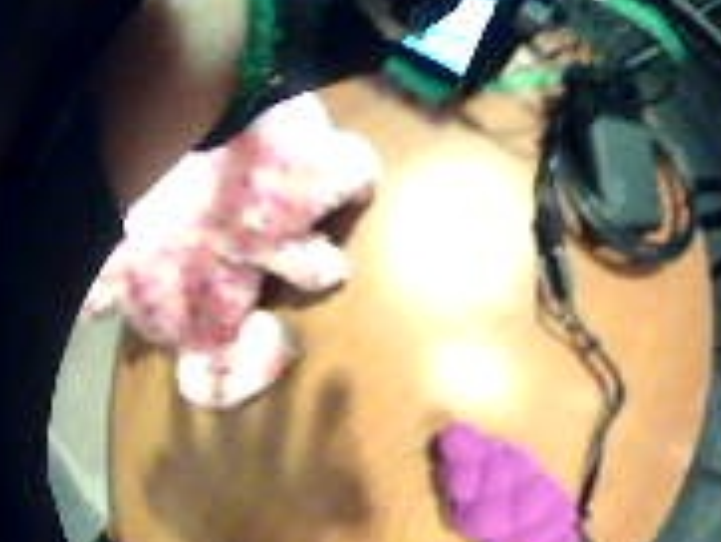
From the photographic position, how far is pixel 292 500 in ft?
0.619

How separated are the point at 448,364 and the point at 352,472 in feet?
0.316

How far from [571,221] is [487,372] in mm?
134

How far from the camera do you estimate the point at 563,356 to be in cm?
19.0

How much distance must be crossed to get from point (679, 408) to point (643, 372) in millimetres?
62

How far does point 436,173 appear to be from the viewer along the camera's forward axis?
0.229 m

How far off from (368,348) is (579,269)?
16.3 cm

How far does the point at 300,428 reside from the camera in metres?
0.200

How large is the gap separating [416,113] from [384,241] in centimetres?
10.8

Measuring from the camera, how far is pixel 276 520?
0.187 m

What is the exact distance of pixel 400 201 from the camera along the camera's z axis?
0.227 m

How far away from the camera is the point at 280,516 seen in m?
0.187

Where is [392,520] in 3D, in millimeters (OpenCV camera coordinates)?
(6, 162, 177)

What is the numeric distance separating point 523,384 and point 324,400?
0.134m

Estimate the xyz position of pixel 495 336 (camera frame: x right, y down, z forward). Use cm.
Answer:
(8.8, 4.3, 19.9)

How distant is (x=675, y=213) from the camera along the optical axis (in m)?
0.201

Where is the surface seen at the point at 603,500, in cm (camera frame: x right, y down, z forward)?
(17.6, 18.0, 15.7)

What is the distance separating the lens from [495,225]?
0.216 metres
